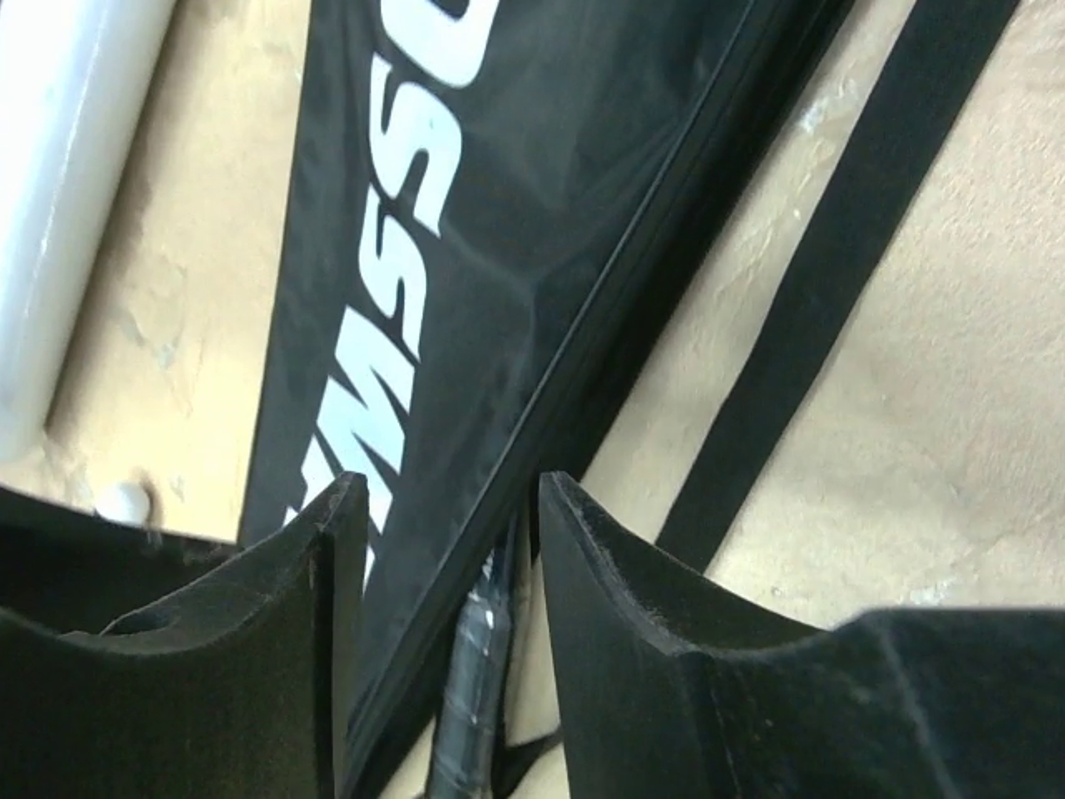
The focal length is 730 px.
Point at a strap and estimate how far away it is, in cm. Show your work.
Pixel: (839, 268)
Endpoints: (796, 252), (865, 289)
Size in the image = sqrt((865 - 796)^2 + (289 - 252)^2) = 78 px
Real size: about 1.9 cm
Distance = focal length * real size / size in the image = 730 * 1.9 / 78 = 17.8 cm
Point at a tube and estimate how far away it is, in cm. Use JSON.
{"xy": [52, 217], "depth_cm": 36.0}
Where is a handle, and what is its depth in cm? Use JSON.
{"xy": [473, 666], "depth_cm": 24.0}
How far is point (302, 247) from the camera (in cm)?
29.4
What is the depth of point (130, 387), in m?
0.401
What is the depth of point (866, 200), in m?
0.178
